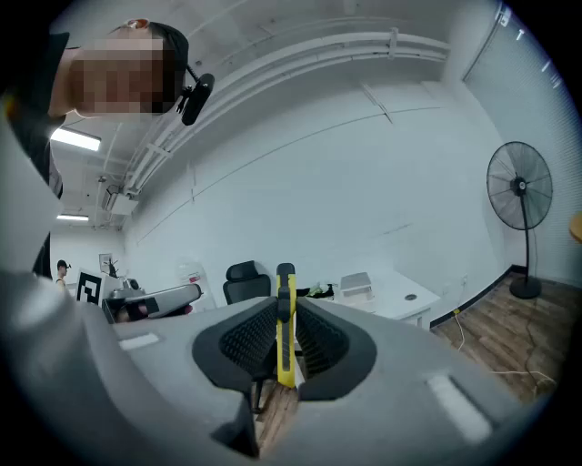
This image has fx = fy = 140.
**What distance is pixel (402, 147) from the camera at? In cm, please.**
93.5 cm

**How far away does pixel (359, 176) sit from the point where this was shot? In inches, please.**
41.9 in

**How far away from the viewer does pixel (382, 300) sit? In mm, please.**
889 mm

